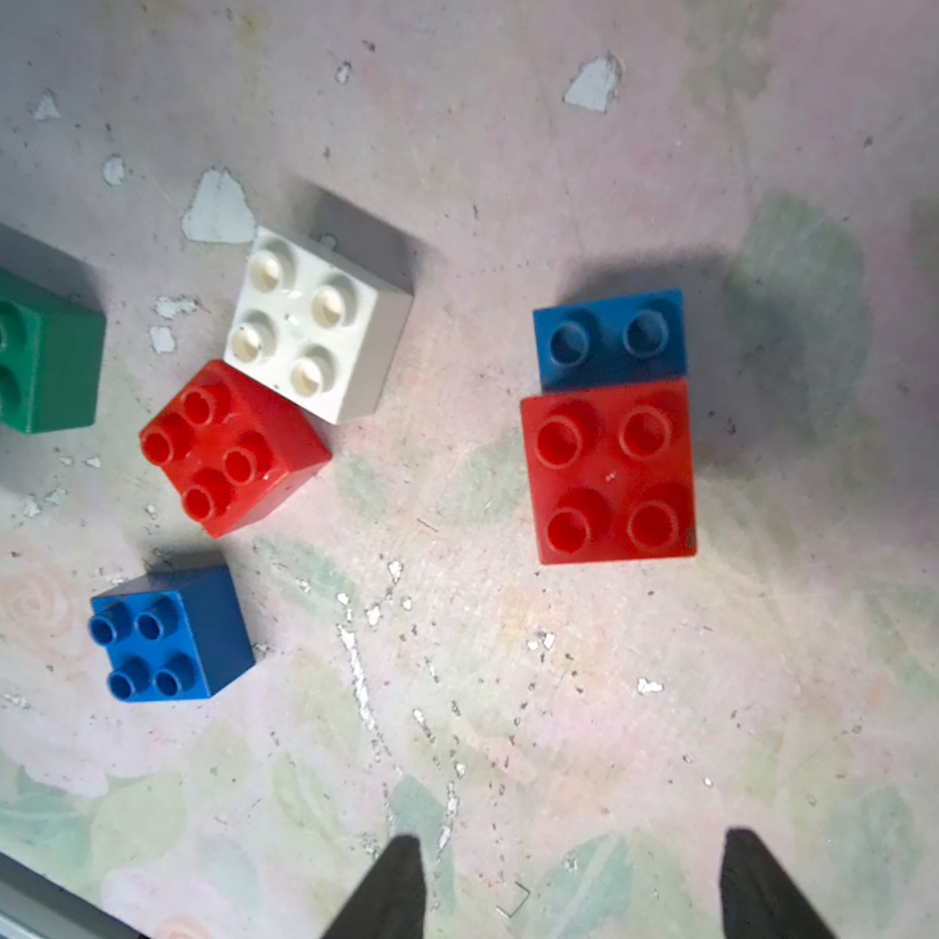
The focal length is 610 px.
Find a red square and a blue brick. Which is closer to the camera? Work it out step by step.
Red square: pixel (606, 440), depth ≈ 11.6 cm
Blue brick: pixel (168, 632), depth ≈ 17.0 cm
Comparison: 11.6 < 17.0
Closer: red square
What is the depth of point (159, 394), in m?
0.179
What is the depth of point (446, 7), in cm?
14.0
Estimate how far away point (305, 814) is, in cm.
20.5
